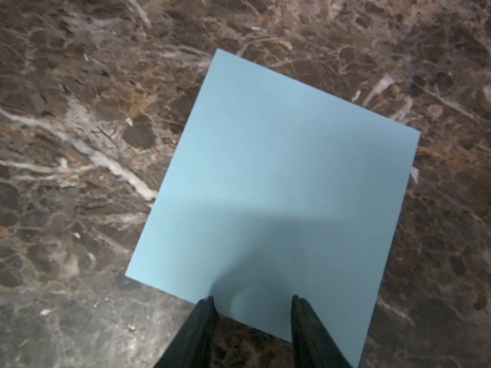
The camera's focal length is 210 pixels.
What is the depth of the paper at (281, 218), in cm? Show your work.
Real span ≈ 12.0 cm
Edge pixels: (240, 321), (331, 95)
Span in pixels = √((331 - 240)² + (321 - 95)²) = 244 px
Depth = focal length × real span / span in pixels = 210 × 12.0 / 244 = 10.3 cm
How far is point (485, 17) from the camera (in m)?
0.125
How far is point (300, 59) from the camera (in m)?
0.116
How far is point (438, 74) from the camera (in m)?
0.120
